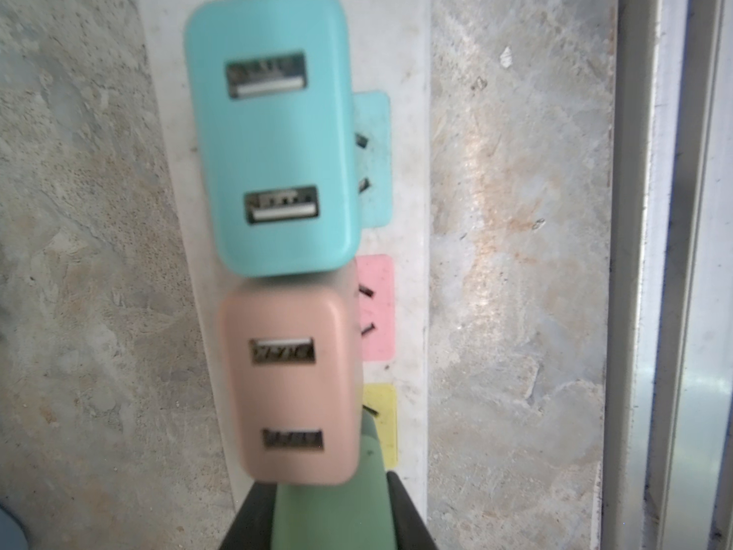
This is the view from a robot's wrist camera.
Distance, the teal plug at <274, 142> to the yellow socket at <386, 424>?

About 9.9 centimeters, straight-line.

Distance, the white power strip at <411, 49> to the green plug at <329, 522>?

About 10.7 centimeters, straight-line.

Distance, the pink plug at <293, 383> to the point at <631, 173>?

About 14.1 centimeters, straight-line.

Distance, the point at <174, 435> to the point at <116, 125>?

About 13.1 centimeters, straight-line.

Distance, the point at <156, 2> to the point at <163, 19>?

About 0.4 centimeters, straight-line.

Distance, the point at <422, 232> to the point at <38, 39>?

About 15.0 centimeters, straight-line.

